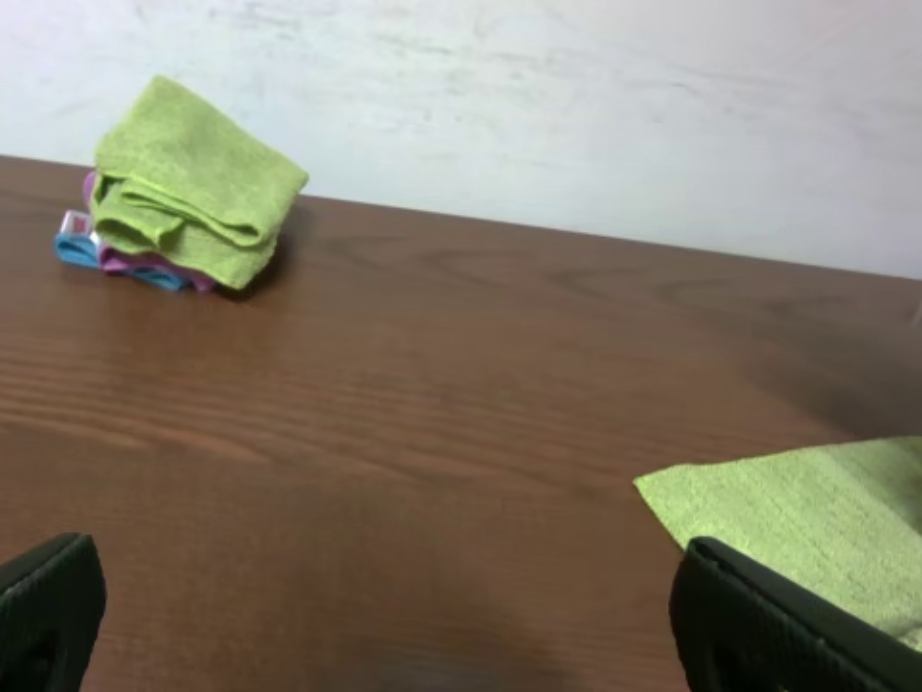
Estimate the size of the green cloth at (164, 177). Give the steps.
True span ≈ 13.3 cm
Edge pixels: (104, 137), (273, 250)
Span in the image = sqrt((273 - 104)^2 + (250 - 137)^2) = 203 px
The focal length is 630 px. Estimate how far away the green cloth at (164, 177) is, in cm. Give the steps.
Depth = focal length * true span / span in the image = 630 * 13.3 / 203 = 41.3 cm
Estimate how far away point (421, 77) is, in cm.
56.4
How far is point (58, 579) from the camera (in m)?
0.08
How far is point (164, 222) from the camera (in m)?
0.39
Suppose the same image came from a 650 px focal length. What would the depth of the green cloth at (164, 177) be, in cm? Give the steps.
Depth = focal length * true span / span in the image = 650 * 13.3 / 203 = 42.6 cm
